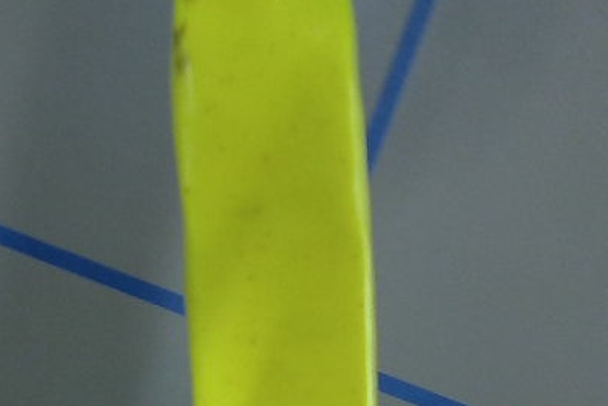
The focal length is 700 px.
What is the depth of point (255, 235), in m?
0.129
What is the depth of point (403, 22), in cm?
35.8
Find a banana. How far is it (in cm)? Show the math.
Pixel: (264, 55)
Edges: (187, 313), (371, 301)
Size in pixels = sqrt((371 - 187)**2 + (313 - 301)**2) = 184 px
Physical size ~ 3.6 cm
Depth = focal length * physical size / size in pixels = 700 * 3.6 / 184 = 13.7 cm
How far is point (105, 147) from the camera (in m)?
0.370
